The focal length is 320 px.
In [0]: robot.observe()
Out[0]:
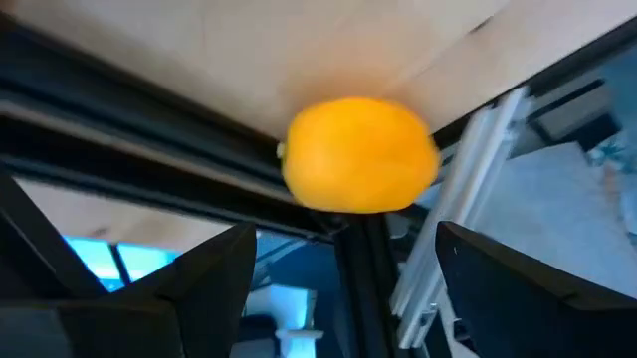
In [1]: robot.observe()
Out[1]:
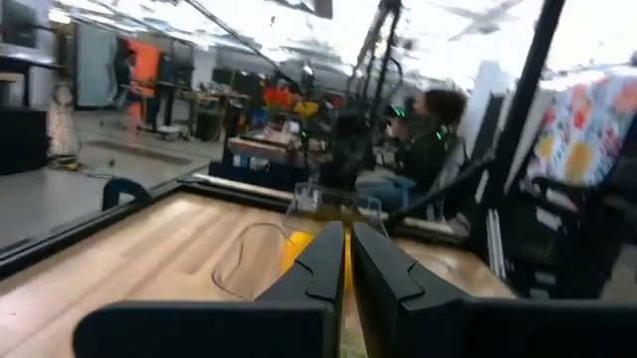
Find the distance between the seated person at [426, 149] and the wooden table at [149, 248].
I get 179.3 cm.

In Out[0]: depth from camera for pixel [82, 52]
Estimated at 12.5 cm.

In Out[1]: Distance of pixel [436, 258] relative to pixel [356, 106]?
Straight line: 36.2 cm.

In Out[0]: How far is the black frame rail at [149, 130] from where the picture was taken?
Somewhere near 14.5 cm.

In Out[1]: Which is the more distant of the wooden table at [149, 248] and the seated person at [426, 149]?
The seated person sits farther back.

